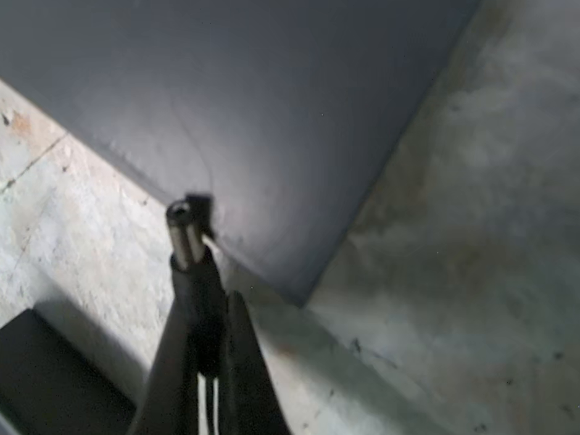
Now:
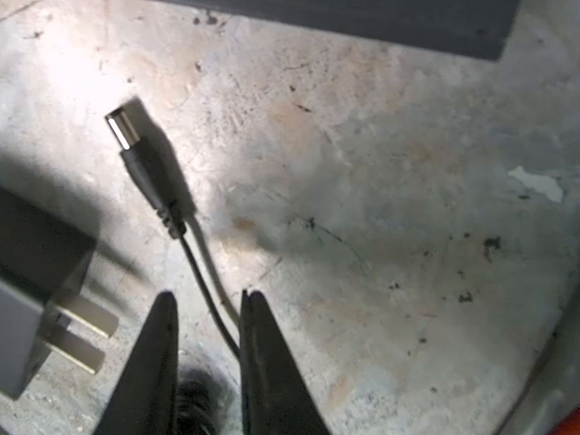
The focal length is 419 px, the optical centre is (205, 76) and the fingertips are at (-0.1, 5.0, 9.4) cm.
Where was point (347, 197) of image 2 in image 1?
[391, 311]
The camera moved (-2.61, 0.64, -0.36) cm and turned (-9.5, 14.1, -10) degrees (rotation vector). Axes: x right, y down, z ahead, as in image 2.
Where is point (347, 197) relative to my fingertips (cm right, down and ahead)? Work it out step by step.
Same point in image 1: (391, 311)
Lens distortion: small
Corrected for the turn = (391, 311) rotated by (9.5, -14.1, 10) degrees = (238, 232)
Disparity in x = 238 - 347 = -109 px
Pixels from centre = 238 - 205 = 33 px
Depth = (focal length * move right - pixels from centre * move ahead) / disparity = (419 * (-2.61) - 33 * (-0.36)) / (-109) = (-1093.59 - (-11.88)) / (-109) = -1081.71 / (-109) = 9.9 cm
Right of the camera ~ 3.3 cm
Down from the camera ~ 2.7 cm
Offset = (right, down, depth) - fingertips = (3.3, 2.7, 9.9) - (-0.1, 5.0, 9.4) = (3.4, -2.3, 0.5) cm
Between the fingers? no
